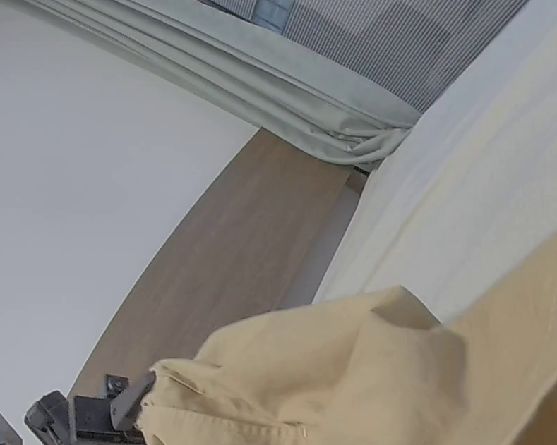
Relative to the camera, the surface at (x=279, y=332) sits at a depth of 10.3 inches.
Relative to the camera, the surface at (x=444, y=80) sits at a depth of 46.1 inches.
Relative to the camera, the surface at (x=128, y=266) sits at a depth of 44.1 inches.
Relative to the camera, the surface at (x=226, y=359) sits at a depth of 11.4 inches.
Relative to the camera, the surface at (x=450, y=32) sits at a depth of 41.5 inches.
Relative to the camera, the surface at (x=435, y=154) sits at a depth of 26.1 inches.
